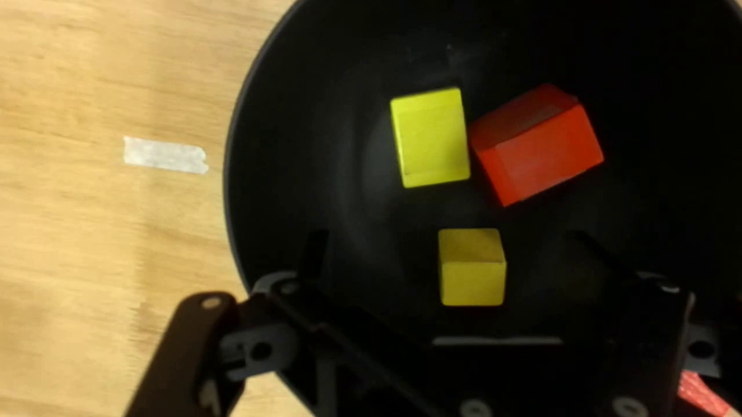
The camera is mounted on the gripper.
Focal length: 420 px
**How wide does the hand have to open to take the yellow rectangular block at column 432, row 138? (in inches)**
Roughly 1.1 inches.

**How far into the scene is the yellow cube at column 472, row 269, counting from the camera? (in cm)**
Roughly 18.0 centimetres.

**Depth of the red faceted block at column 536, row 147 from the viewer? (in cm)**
Roughly 15.7 centimetres.

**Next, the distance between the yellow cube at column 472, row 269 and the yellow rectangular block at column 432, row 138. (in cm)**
Roughly 5.8 centimetres.

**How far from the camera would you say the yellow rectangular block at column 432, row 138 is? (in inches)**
Roughly 6.7 inches.

